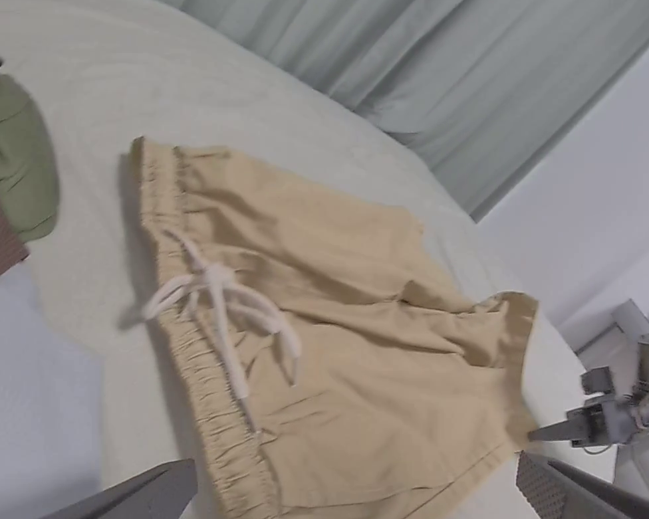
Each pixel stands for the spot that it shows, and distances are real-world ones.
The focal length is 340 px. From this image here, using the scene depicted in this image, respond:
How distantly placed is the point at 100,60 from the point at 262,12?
0.83 meters

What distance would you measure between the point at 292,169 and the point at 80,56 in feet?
1.02

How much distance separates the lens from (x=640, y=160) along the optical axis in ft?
5.03

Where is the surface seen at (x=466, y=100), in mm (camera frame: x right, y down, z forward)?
(658, -768, 1488)

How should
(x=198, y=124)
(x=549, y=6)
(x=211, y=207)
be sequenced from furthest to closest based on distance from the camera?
(x=549, y=6), (x=198, y=124), (x=211, y=207)

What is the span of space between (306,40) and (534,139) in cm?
147.8

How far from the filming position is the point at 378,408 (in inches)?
9.81

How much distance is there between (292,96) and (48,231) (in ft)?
2.64

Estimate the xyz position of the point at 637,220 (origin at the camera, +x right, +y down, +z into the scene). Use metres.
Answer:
(1.832, -0.275, 1.568)

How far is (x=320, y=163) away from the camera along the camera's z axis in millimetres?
578

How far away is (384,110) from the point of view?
1.40 m

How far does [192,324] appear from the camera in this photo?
18.8 centimetres

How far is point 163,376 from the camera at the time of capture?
170 mm

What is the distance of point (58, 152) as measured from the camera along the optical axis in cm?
22.6

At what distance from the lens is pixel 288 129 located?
0.61 metres

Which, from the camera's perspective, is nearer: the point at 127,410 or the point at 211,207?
the point at 127,410

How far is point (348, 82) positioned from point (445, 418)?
1301 mm

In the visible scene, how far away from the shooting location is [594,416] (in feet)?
0.99

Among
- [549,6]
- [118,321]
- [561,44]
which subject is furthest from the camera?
[561,44]

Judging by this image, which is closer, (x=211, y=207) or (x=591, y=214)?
(x=211, y=207)

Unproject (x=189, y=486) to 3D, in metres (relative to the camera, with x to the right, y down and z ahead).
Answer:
(-0.042, 0.067, 0.087)

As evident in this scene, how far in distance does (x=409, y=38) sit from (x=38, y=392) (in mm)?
1445

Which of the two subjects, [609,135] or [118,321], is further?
[609,135]
